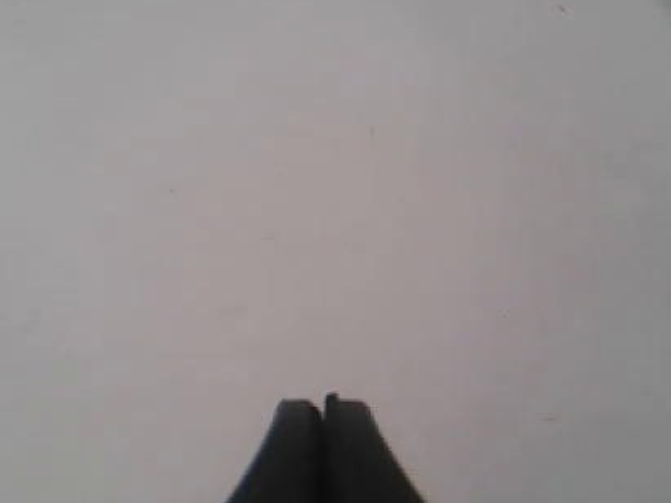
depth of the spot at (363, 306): 11in
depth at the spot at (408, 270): 11in
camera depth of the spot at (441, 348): 10in
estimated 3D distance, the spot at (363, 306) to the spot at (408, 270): 1in
